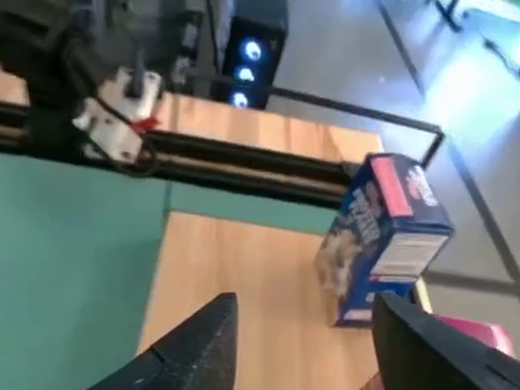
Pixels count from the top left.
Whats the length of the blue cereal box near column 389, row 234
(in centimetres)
11.3 centimetres
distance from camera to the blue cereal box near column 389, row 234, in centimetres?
27.1 centimetres
